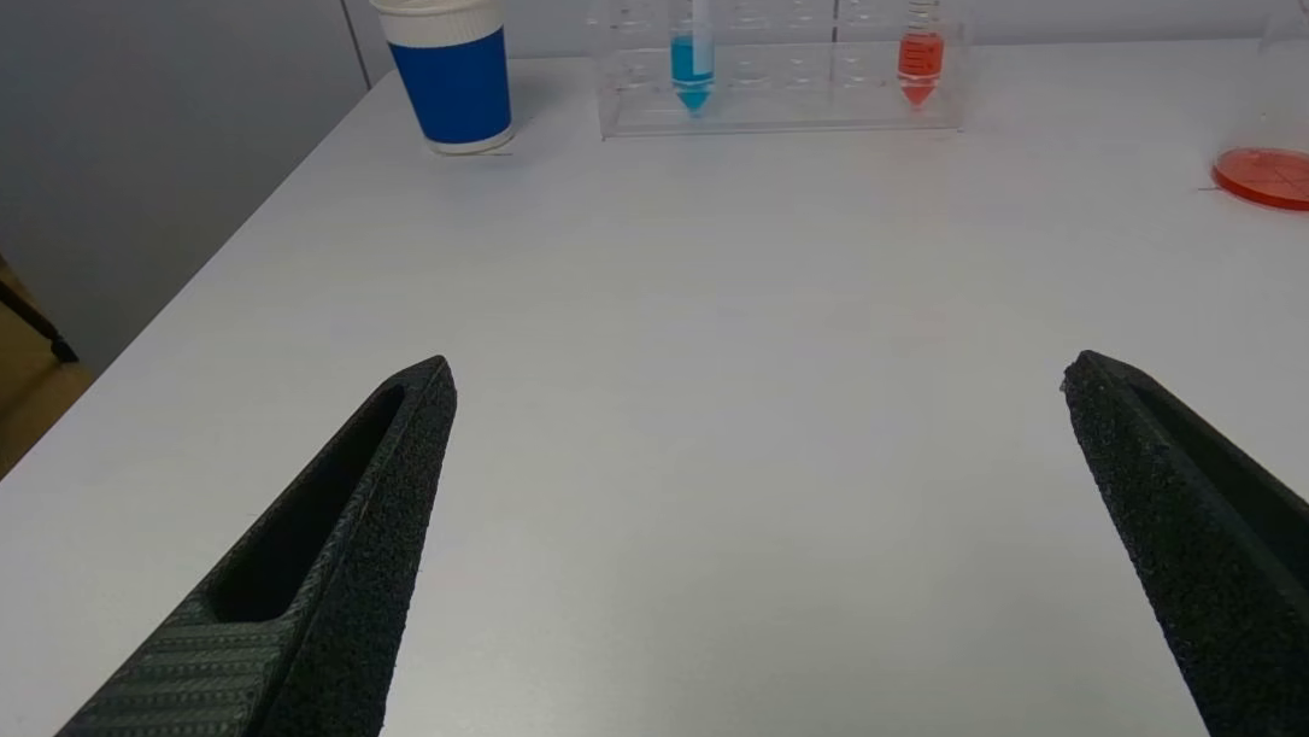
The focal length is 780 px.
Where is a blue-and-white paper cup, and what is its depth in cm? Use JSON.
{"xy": [440, 12], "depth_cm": 44.1}
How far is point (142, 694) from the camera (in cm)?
6.6
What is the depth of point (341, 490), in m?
0.09
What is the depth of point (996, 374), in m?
0.33
